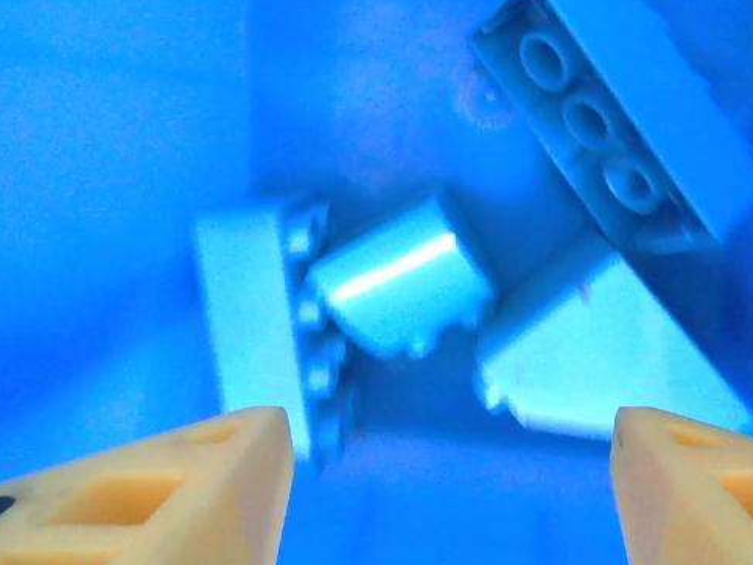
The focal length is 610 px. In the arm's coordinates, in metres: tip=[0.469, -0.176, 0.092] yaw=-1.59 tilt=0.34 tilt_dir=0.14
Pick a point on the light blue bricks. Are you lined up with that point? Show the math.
Light blue bricks: pixel (403, 280)
Where the gripper would land: (462, 338)
Gap right in the picture ~ -0.012 m
Gap up in the picture ~ 0.017 m
Picture right, in the arm's axes = (cos(yaw), sin(yaw)) = (cos(-1.59), sin(-1.59)) = (-0.019, -1.000)
Picture up, in the arm's axes = (-sin(yaw), cos(yaw)) = (1.000, -0.019)
Move = gap right * picture right + gap up * picture up = -0.012 * (-0.019, -1.000) + 0.017 * (1.000, -0.019) = (0.017, 0.012) m
Target = tip + move = (0.469, -0.176) + (0.017, 0.012) = (0.486, -0.164) m
Length of the move = sqrt(0.017**2 + 0.012**2) = 0.021 m
Lined up (within 0.02 m)? 0.021 >= 0.02, so no
